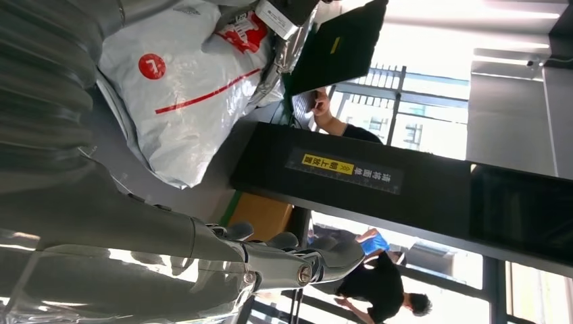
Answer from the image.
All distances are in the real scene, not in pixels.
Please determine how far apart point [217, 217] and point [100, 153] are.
roughly 27.4 cm
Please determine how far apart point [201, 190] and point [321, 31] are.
roughly 74.8 cm
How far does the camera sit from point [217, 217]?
Close to 52.9 cm.
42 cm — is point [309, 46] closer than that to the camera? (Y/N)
N
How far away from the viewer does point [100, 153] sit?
Estimated at 28.2 cm.
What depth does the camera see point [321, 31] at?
Its depth is about 96.8 cm.
